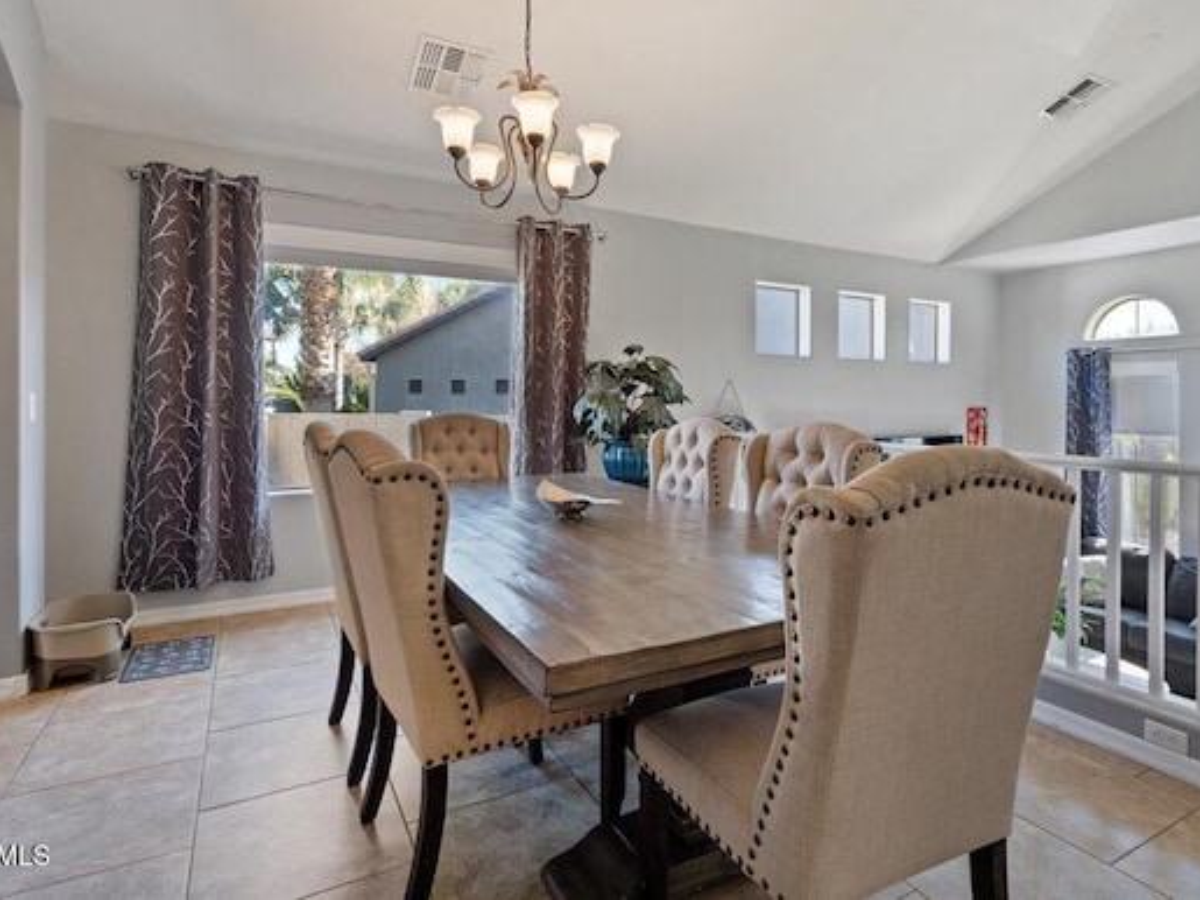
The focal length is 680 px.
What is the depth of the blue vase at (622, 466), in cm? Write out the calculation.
Endpoints: (601, 463), (648, 463)
Real span ≈ 29.8 cm
Span in pixels = 648 - 601 = 47 px
Depth = focal length × real span / span in pixels = 680 × 29.8 / 47 = 431.1 cm
